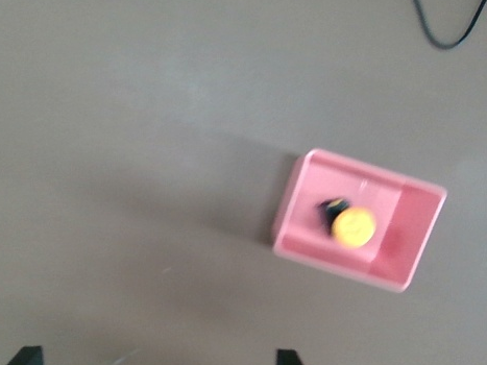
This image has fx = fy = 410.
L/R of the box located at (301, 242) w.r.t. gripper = right
